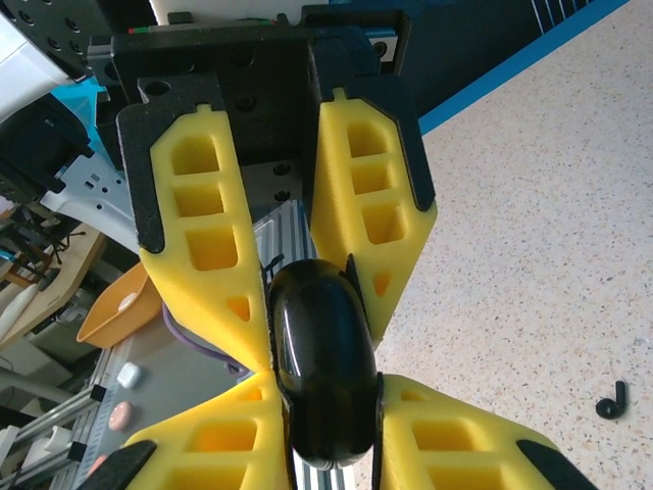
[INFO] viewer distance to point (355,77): 10.7 cm
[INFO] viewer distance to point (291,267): 9.2 cm
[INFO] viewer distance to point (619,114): 46.4 cm
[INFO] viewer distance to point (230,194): 9.3 cm
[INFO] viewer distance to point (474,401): 36.8 cm
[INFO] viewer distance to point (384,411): 7.1 cm
